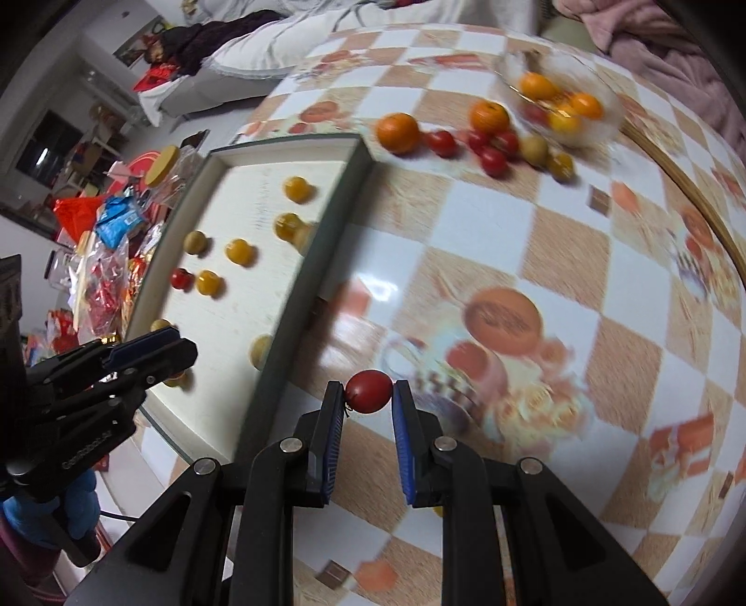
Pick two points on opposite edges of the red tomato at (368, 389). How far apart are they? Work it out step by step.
Actual span: about 1.9 cm
Endpoints: (368, 369), (368, 414)
Span in pixels = 414 - 369 = 45 px
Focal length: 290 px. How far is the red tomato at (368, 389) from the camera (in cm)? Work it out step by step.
Depth = focal length * actual span / span in pixels = 290 * 1.9 / 45 = 12.2 cm
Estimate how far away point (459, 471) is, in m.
0.062
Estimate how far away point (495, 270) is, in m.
0.173
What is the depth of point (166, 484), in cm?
21.0
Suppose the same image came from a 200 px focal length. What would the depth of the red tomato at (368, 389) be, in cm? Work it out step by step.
Depth = focal length * actual span / span in pixels = 200 * 1.9 / 45 = 8.4 cm
